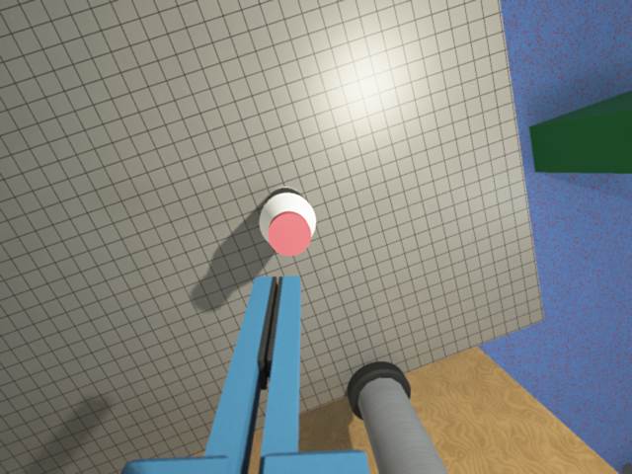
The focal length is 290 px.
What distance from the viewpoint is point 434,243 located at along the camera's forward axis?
38.5cm

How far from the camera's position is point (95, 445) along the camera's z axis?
392 mm

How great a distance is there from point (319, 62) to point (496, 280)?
1.210ft

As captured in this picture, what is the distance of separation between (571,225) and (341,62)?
5.717 feet

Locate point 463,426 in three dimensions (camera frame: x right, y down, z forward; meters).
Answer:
(0.279, 0.357, 0.547)

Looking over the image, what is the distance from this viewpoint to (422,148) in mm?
354

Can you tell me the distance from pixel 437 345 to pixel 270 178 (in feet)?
1.10

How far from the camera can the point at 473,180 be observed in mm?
372

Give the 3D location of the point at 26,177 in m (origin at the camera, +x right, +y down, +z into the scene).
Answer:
(-0.309, -0.064, 0.309)

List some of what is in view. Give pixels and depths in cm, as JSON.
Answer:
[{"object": "bottle", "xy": [287, 224], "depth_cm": 19.9}]

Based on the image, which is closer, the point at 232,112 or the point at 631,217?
the point at 232,112

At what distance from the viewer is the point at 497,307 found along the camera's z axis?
42.1cm

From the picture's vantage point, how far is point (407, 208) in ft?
1.21

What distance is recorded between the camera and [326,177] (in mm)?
348

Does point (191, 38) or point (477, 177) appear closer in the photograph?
point (191, 38)

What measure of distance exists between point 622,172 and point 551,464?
3.627 feet

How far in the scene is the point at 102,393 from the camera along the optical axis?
376 millimetres

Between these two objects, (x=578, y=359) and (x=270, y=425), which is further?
(x=578, y=359)
